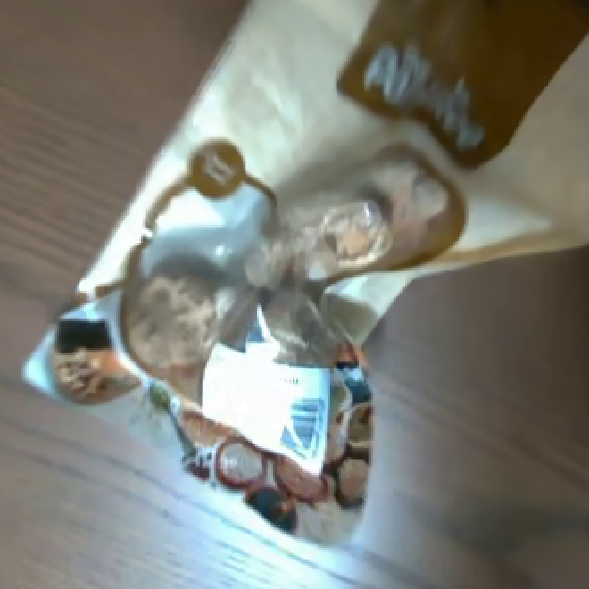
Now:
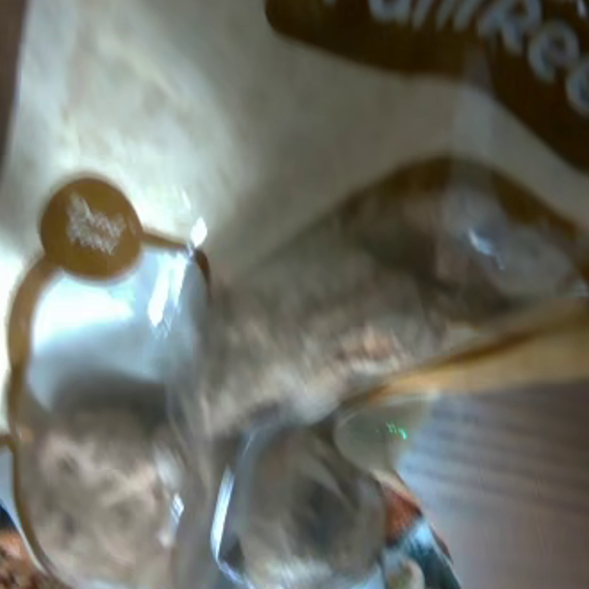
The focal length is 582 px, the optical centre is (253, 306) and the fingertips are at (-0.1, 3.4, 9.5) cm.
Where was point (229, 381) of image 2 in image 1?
[273, 245]
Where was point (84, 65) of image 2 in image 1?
[242, 87]
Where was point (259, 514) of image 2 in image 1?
[277, 307]
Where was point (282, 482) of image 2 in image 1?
[292, 299]
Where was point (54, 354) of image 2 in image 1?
[166, 240]
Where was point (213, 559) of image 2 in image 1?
[247, 328]
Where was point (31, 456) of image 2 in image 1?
[138, 288]
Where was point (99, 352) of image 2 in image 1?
[194, 242]
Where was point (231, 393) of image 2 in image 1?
[272, 252]
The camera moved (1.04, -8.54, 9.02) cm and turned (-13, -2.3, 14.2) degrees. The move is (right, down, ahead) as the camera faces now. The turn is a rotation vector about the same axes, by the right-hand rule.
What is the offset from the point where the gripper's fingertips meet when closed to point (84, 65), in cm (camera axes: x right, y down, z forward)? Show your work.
Match in image 1: (242, 87)
Lens distortion: small
Without the rotation = (242, 87) rotated by (13, 2.3, -14.2) degrees = (188, -71)
Parallax in y = -71 - 65 = -136 px
Pixels from centre = -71 - 306 = -377 px
Depth = (focal length * move down - pixels from centre * move ahead) / parallax = (582 * (-8.54) - (-377) * 9.02) / (-136) = (-4970.28 - (-3400.54)) / (-136) = -1569.74 / (-136) = 11.5 cm
Right of the camera = (x - centre x) * depth / focal length = (84 - 253) * 11.5 / 582 = -3.3 cm
Down from the camera = (y - centre y) * depth / focal length = (65 - 306) * 11.5 / 582 = -4.8 cm
From the fingertips = (right, down, depth) - fingertips = (-3.3, -4.8, 11.5) - (-0.1, 3.4, 9.5) = (-3.2, -8.2, 2.0) cm
Is that point where the fingertips would close? no
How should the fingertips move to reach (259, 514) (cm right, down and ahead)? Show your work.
Match in image 1: (277, 307)
Lens distortion: small
Without the rotation = (277, 307) rotated by (13, 2.3, -14.2) degrees = (284, 165)
Parallax in y = 165 - 514 = -349 px
Pixels from centre = 165 - 306 = -141 px
Depth = (focal length * move down - pixels from centre * move ahead) / parallax = (582 * (-8.54) - (-141) * 9.02) / (-349) = (-4970.28 - (-1271.82)) / (-349) = -3698.46 / (-349) = 10.6 cm
Right of the camera = (x - centre x) * depth / focal length = (259 - 253) * 10.6 / 582 = 0.1 cm
Down from the camera = (y - centre y) * depth / focal length = (514 - 306) * 10.6 / 582 = 3.8 cm
From the fingertips = (right, down, depth) - fingertips = (0.1, 3.8, 10.6) - (-0.1, 3.4, 9.5) = (0.2, 0.4, 1.1) cm
Is that point where the fingertips would close? maybe
